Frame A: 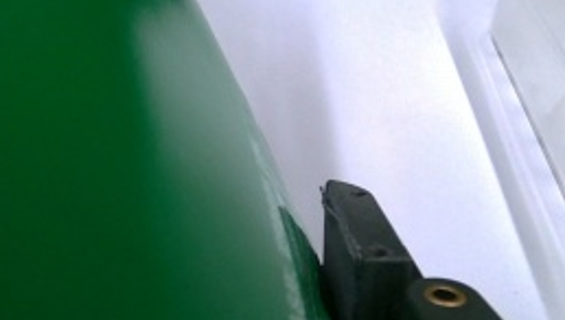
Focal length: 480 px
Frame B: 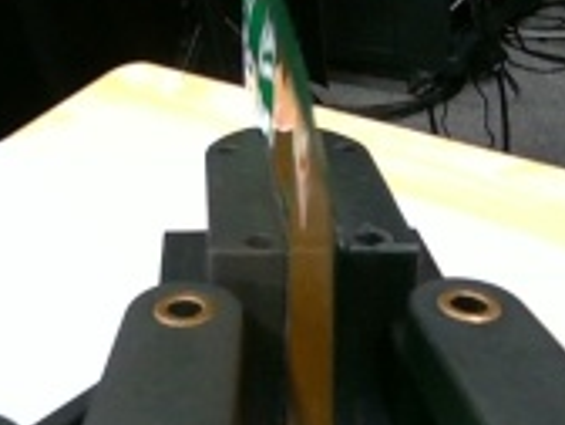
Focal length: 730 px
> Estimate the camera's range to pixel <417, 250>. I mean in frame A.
It's roughly 0.241 meters from the lens.
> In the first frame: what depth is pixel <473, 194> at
Pixel <473, 194> sits about 0.262 meters away.
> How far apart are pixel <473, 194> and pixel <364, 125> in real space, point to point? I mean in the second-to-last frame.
Close to 0.073 meters.
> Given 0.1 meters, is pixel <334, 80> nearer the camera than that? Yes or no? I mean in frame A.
No.
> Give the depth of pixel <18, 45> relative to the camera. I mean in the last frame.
Pixel <18, 45> sits about 1.215 meters away.
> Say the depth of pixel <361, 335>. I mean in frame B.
Roughly 0.080 meters from the viewpoint.
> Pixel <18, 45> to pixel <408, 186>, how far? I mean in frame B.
Roughly 1.022 meters.
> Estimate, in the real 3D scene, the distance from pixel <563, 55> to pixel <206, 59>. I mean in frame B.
Approximately 0.829 meters.
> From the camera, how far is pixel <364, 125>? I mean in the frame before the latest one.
0.290 meters or so.
